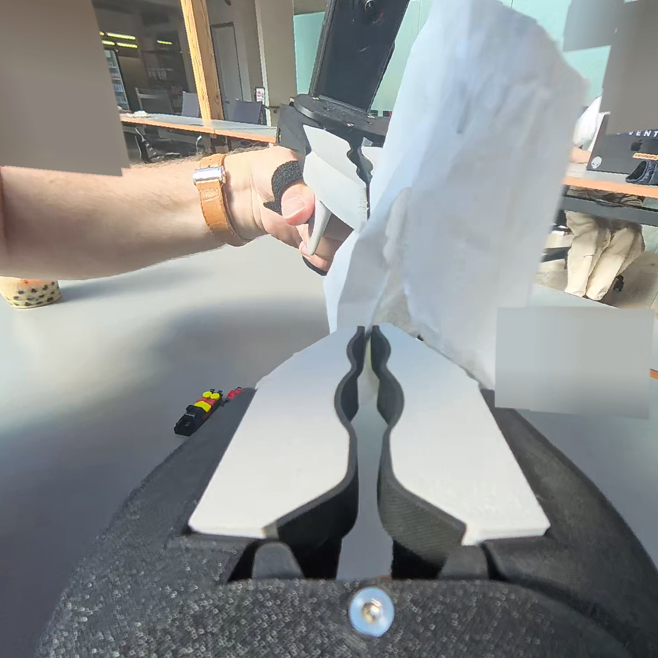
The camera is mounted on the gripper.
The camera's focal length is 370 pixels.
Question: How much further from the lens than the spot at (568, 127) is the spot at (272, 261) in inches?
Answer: 23.9 inches

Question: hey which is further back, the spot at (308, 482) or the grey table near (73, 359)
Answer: The grey table near (73, 359)

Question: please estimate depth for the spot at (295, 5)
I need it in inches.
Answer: 191.4 inches

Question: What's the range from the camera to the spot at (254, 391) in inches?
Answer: 3.7 inches

